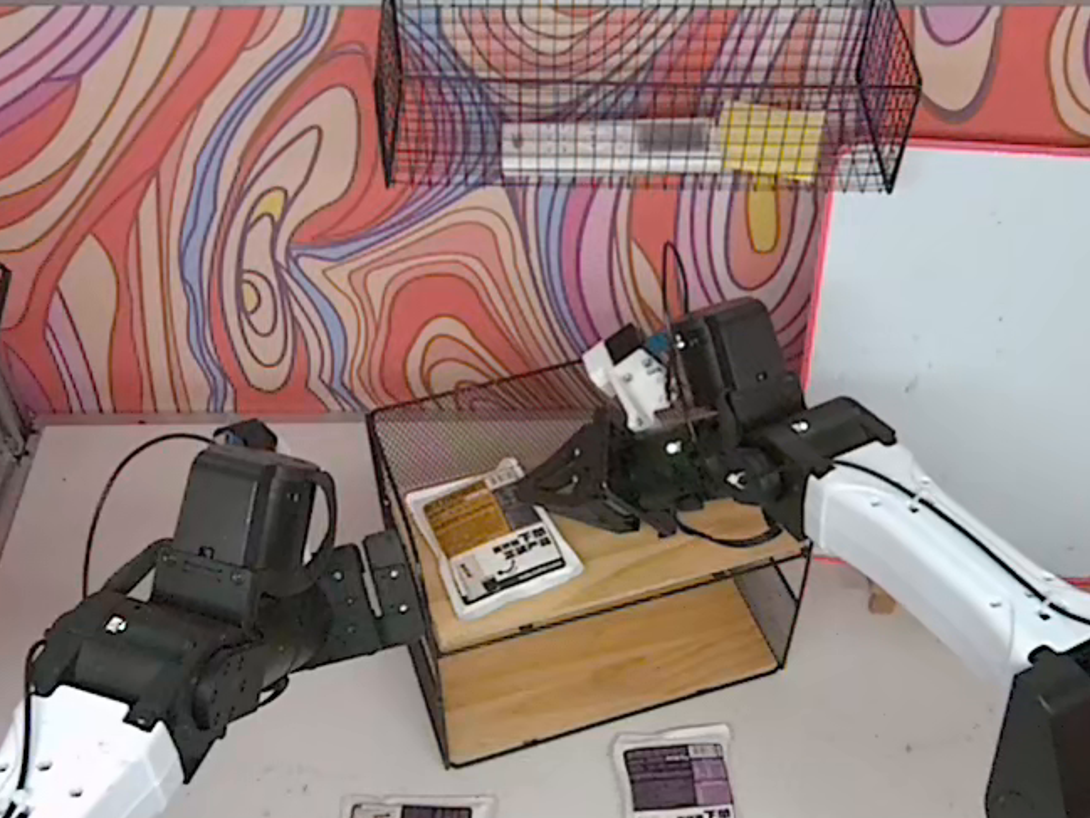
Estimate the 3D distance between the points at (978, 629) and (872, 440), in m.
0.145
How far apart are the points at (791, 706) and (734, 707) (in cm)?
4.8
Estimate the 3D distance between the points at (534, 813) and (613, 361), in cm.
35.4
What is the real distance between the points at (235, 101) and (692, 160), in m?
0.407
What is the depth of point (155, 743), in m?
0.507
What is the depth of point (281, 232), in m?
1.111
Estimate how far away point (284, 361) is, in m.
1.219
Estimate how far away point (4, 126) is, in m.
1.023
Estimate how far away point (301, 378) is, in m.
1.226
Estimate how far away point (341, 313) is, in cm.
117.5
